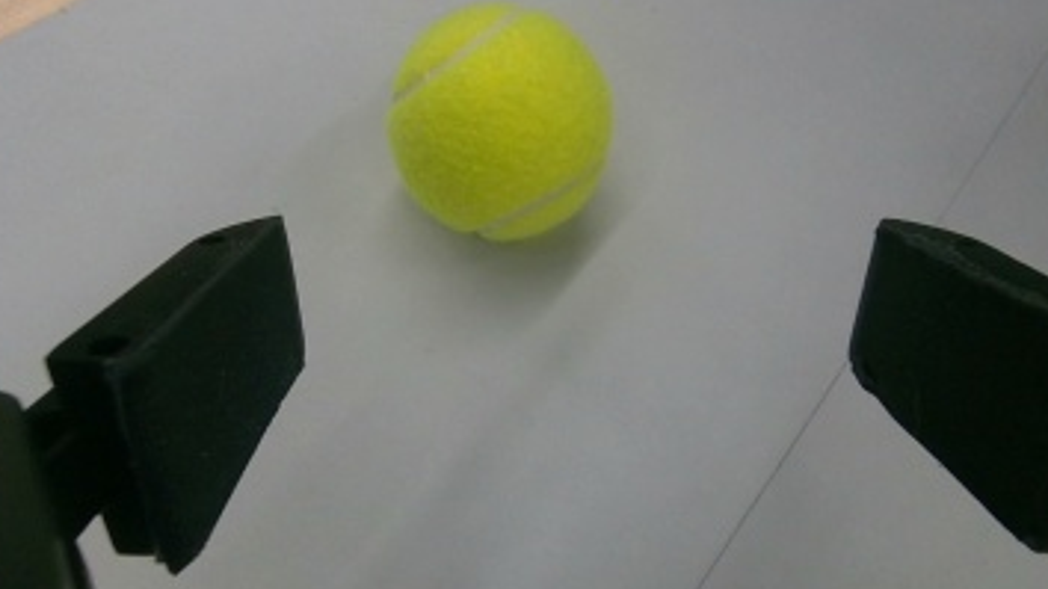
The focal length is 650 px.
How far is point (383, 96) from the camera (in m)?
0.235
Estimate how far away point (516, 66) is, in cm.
16.3
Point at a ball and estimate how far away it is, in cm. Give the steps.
Position in the image: (501, 119)
Opposite edges: (500, 4), (500, 241)
Size in the image = 241 - 4 = 237 px
Physical size ~ 6.4 cm
Depth = focal length * physical size / size in the image = 650 * 6.4 / 237 = 17.6 cm
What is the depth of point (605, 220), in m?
0.220
